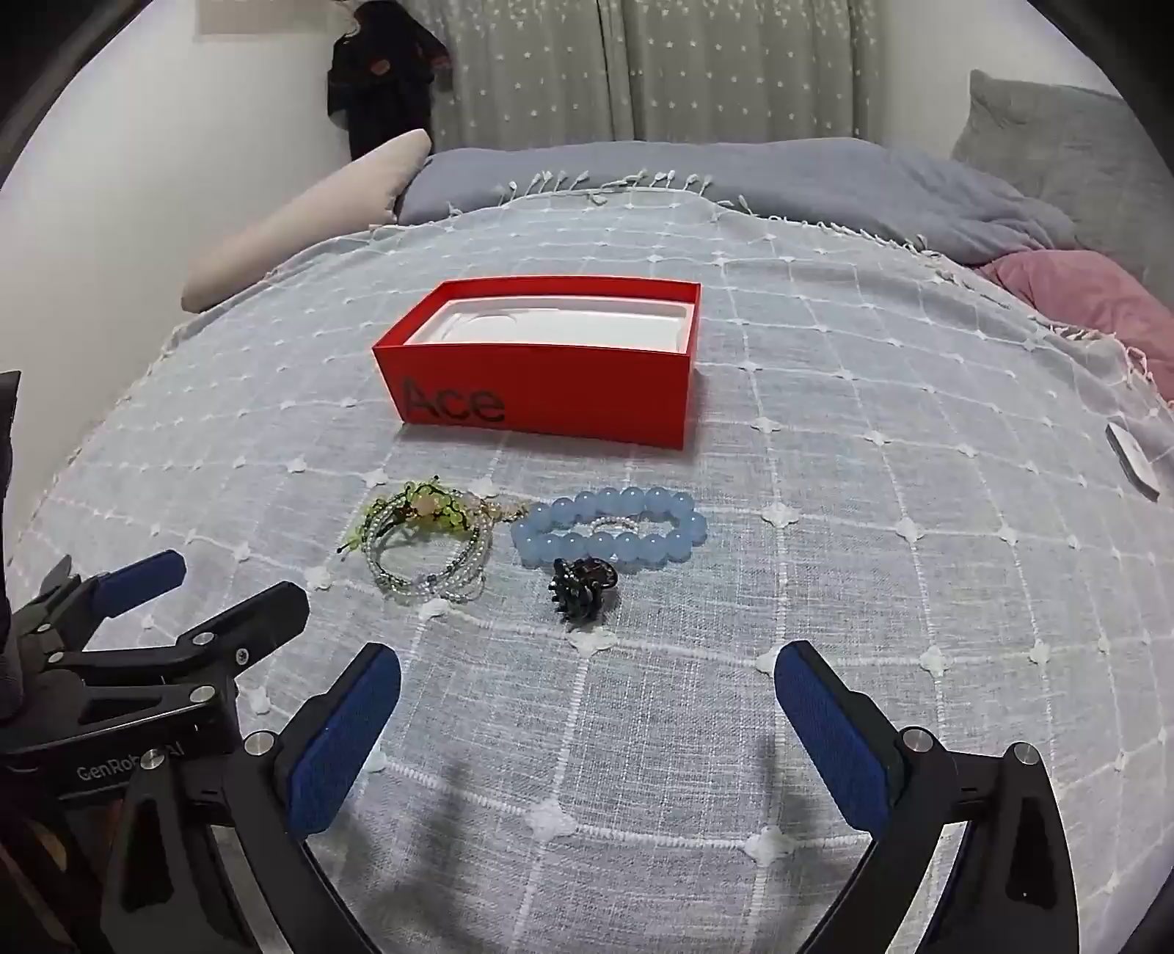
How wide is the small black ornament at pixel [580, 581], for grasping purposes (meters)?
0.021 meters.
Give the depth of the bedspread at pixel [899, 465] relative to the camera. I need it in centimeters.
21.0 centimeters.
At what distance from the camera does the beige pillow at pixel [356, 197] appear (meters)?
0.657 meters.
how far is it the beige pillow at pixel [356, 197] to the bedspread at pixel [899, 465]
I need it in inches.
39.4 inches.
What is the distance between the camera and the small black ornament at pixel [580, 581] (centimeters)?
16.9 centimeters.
